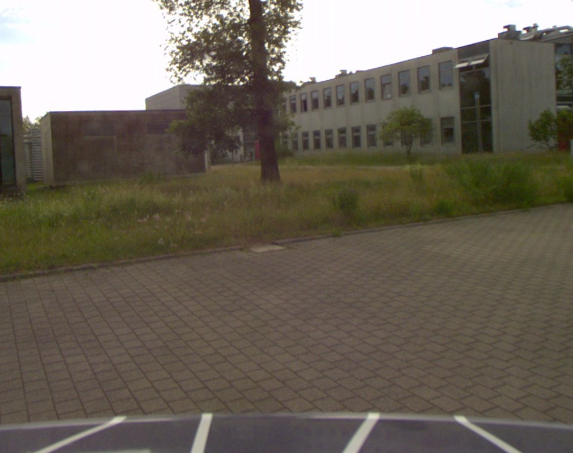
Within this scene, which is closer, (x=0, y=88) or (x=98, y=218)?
(x=98, y=218)

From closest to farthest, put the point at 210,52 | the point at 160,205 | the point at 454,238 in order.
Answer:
the point at 454,238, the point at 160,205, the point at 210,52

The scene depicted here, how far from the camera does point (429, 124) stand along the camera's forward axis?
36.3 metres

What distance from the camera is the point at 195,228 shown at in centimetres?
900

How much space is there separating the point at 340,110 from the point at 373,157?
1095cm

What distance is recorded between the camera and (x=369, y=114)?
4355 cm

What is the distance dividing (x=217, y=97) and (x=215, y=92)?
803 mm

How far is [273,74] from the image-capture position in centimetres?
1727

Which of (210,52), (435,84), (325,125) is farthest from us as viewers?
(325,125)

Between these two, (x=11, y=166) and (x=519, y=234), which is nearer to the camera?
(x=519, y=234)

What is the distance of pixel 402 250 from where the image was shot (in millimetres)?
7996

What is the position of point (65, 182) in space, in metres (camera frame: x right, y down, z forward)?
(-11.55, -2.24, 24.02)

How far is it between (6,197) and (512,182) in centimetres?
1731

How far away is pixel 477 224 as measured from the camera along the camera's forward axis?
32.9 ft

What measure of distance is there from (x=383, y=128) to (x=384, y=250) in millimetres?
36023

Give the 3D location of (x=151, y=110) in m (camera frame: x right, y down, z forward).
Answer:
(-7.62, -6.40, 26.04)

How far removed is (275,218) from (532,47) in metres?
32.5

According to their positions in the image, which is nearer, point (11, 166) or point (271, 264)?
point (271, 264)

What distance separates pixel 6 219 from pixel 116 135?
16.9 metres

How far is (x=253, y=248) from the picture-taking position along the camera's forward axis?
7909 millimetres

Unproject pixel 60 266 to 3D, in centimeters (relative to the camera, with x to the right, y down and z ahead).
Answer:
(-319, 57, 661)

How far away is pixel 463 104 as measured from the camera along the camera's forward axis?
3597cm

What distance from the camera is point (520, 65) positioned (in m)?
34.3
